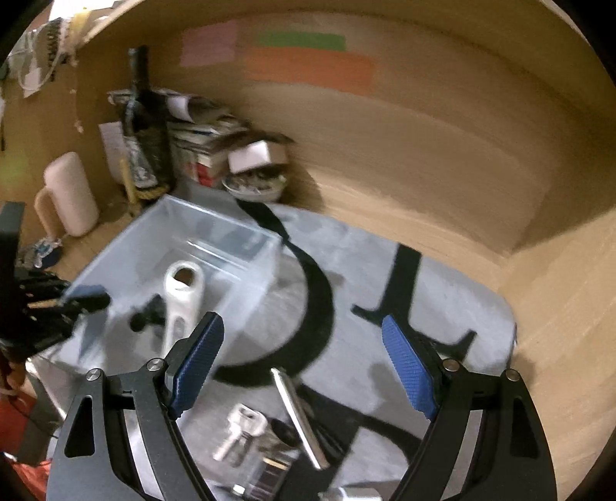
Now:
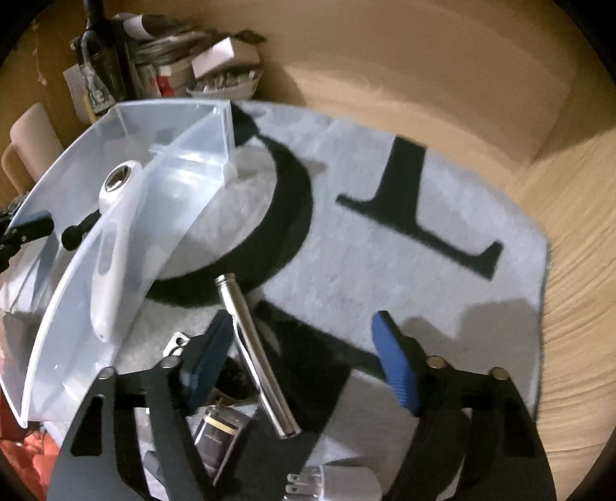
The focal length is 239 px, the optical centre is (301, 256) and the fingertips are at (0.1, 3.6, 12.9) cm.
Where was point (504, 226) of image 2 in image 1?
[479, 316]
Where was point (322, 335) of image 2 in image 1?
[342, 407]
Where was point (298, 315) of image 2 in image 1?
[326, 394]
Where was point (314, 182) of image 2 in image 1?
[335, 293]
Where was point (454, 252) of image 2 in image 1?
[436, 344]
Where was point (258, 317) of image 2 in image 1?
[299, 395]
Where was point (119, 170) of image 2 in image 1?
[180, 268]
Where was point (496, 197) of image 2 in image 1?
[475, 292]
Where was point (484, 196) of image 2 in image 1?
[466, 292]
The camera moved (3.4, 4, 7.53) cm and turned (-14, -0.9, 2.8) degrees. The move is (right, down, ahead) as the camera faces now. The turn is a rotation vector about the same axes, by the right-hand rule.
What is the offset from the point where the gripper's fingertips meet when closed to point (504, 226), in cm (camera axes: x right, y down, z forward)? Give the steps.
Same point in image 1: (479, 316)
Lens distortion: too large to triangulate
Depth by eye: about 18.7 cm
Right of the camera: about 22.1 cm
Down from the camera: about -3.2 cm
Offset = (right, down, depth) - fingertips = (22.1, -3.2, 18.7) - (0.1, 3.6, 12.9) = (22.0, -6.8, 5.8) cm
Between the fingers? no
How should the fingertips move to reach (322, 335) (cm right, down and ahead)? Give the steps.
Same point in image 1: (342, 407)
Lens distortion: too large to triangulate
Depth by eye: about 14.3 cm
Right of the camera: about 1.3 cm
Down from the camera: about 4.9 cm
Offset = (right, down, depth) - fingertips = (1.3, 4.9, 14.3) - (0.1, 3.6, 12.9) = (1.2, 1.3, 1.4) cm
Between the fingers? maybe
